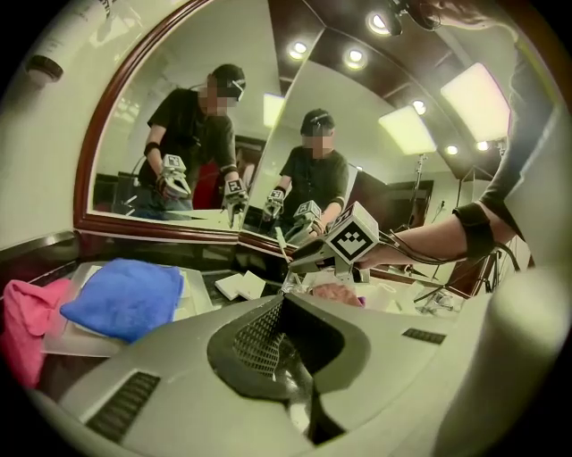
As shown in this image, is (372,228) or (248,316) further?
(372,228)

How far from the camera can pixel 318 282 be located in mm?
422

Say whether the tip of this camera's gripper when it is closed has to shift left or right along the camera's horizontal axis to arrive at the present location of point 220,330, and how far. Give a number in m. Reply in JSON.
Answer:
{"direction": "left", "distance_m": 0.040}

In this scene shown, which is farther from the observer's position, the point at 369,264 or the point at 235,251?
the point at 235,251

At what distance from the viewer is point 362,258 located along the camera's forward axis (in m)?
0.239

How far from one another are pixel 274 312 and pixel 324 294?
0.354 m

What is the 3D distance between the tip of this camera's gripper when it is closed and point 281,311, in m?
0.022

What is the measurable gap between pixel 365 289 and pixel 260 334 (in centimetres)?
48.8

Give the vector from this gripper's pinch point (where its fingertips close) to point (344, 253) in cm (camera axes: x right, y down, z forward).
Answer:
(9.8, -0.6, 10.8)

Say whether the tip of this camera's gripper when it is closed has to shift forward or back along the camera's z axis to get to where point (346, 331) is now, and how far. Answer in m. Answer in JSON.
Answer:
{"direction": "back", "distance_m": 0.058}

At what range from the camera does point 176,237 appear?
251 mm

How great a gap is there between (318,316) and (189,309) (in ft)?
0.712

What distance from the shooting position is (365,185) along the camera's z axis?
1809mm

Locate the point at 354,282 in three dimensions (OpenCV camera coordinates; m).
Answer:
(0.153, 0.121, 0.257)

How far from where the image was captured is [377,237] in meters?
0.194

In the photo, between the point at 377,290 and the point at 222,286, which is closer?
the point at 222,286

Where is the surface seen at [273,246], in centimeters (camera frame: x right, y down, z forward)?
(-2.9, 6.0, 38.7)

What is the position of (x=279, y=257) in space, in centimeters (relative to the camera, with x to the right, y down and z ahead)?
(-1.1, 9.4, 39.6)

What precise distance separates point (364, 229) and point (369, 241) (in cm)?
2.2

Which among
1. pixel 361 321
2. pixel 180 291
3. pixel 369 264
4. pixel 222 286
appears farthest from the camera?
pixel 222 286

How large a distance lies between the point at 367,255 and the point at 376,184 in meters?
2.163

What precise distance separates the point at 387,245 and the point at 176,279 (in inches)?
14.76

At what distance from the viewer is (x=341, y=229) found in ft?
0.689

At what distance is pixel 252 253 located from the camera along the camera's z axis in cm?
38.8

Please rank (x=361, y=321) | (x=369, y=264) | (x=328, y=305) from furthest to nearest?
(x=369, y=264)
(x=328, y=305)
(x=361, y=321)

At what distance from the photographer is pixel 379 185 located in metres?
1.808

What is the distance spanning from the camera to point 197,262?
304 millimetres
